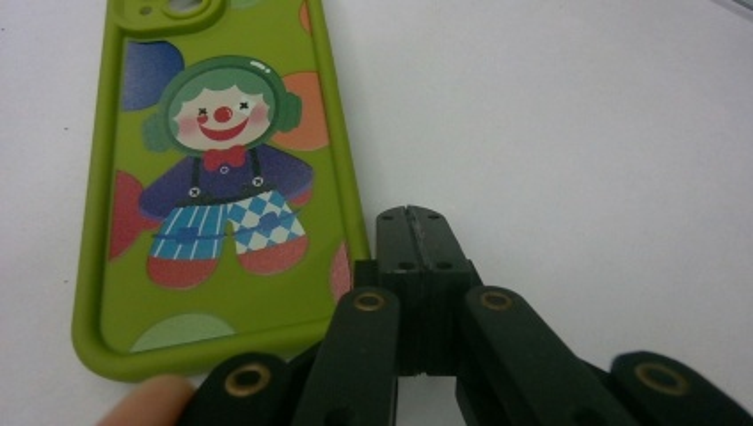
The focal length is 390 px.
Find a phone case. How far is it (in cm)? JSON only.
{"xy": [222, 242], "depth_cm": 11.1}
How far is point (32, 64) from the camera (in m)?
0.147
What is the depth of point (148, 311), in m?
0.104
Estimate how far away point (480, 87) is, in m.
0.146
